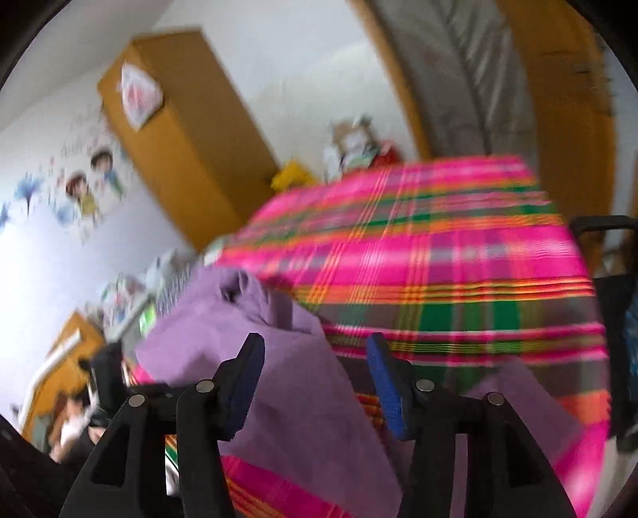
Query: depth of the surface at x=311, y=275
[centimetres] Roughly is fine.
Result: Roughly 39 cm
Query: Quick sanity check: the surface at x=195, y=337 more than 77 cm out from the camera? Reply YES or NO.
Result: NO
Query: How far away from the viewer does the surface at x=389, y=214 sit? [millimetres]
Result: Roughly 427 mm
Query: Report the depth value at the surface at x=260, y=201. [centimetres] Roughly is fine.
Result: Roughly 151 cm
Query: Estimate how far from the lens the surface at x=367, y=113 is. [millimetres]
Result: Roughly 1142 mm
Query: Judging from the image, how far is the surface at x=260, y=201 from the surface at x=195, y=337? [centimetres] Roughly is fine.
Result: Roughly 127 cm
